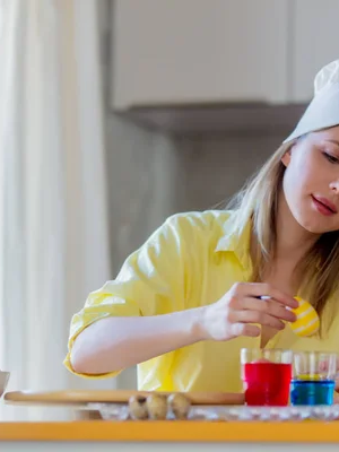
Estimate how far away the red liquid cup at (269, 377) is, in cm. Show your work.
Edges: (266, 349), (266, 406)
Physical size ≈ 8.4 cm
Size in pixels = 406 - 349 = 57 px
Focal length ≈ 1630 px
Distance = focal length × physical size / size in pixels = 1630 × 8.4 / 57 = 240.2 cm
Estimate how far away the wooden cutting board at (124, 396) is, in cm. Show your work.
Edges: (4, 396), (243, 396)
Physical size ≈ 33.9 cm
Size in pixels = 243 - 4 = 239 px
Distance = focal length × physical size / size in pixels = 1630 × 33.9 / 239 = 231.2 cm
